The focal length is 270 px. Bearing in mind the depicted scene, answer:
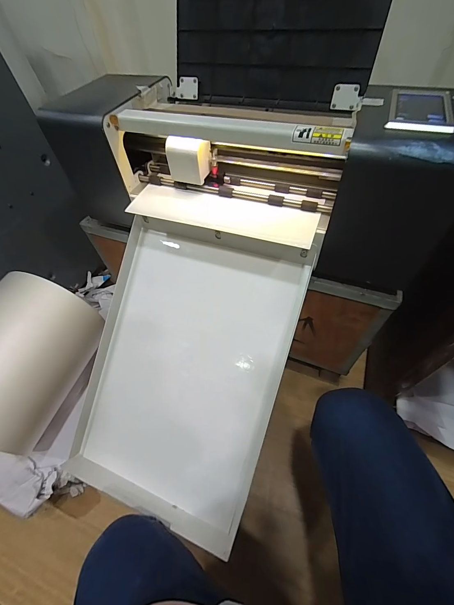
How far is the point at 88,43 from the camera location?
782 millimetres

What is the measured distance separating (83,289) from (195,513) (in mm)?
775

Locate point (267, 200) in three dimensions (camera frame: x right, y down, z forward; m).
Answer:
(0.066, -0.167, 0.446)

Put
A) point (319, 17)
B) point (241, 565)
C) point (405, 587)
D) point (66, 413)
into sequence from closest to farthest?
point (405, 587) → point (319, 17) → point (241, 565) → point (66, 413)

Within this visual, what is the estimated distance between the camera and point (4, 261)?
2.374ft

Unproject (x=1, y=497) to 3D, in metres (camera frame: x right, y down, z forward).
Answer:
(-0.489, 0.423, 0.589)

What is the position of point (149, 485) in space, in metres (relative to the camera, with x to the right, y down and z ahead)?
(-0.150, 0.353, 0.525)

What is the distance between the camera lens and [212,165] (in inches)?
18.26

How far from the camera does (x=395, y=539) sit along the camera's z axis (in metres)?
0.337

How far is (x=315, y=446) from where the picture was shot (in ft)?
1.494

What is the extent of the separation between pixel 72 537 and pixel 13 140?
38.37 inches

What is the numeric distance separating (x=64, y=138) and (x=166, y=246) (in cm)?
34.2

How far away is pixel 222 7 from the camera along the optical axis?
0.468m

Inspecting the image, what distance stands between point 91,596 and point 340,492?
351mm

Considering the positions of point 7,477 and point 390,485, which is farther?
point 7,477

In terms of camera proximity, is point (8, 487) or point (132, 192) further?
point (8, 487)

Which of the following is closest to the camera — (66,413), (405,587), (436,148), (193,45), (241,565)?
(436,148)

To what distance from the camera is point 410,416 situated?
589 millimetres

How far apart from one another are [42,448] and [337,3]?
1046 millimetres

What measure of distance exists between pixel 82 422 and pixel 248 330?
0.390 metres

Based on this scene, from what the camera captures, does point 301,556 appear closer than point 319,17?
No

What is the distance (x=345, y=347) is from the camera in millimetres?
619

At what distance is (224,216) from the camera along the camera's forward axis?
463mm
